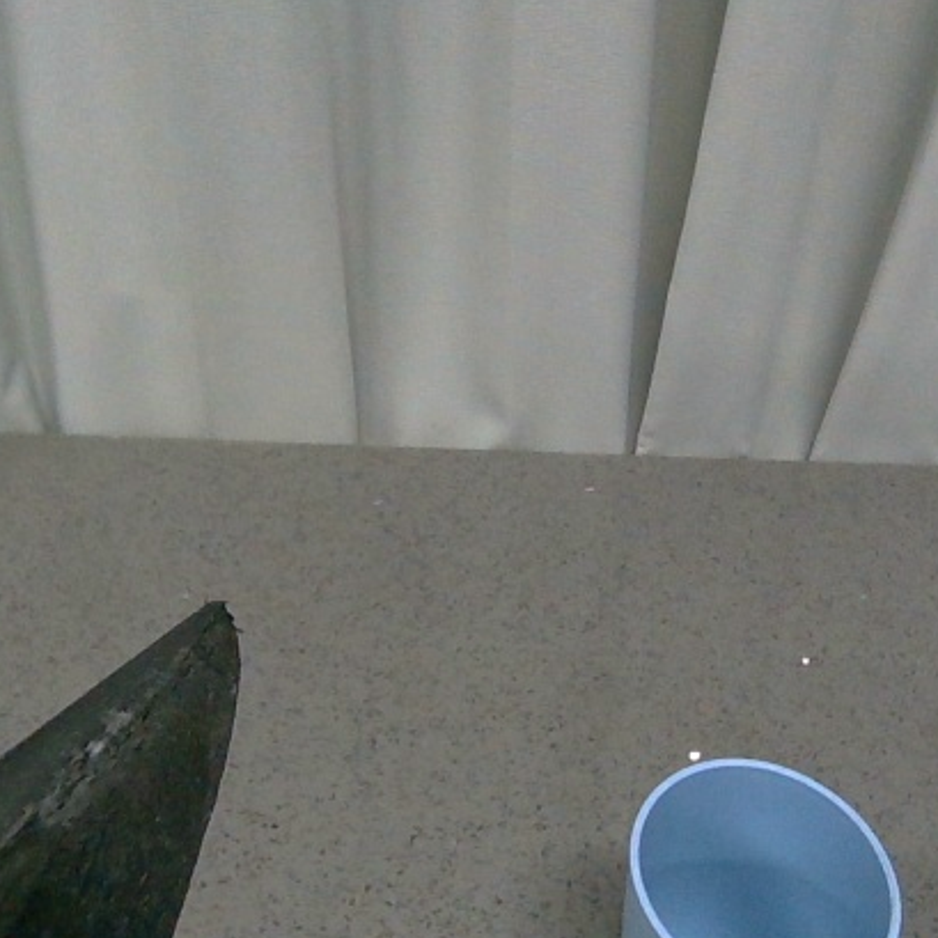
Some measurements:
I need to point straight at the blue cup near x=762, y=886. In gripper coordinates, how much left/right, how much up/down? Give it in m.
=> Right: 0.073 m / down: 0.222 m
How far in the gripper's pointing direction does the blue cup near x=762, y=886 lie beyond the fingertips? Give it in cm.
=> ~12.6 cm
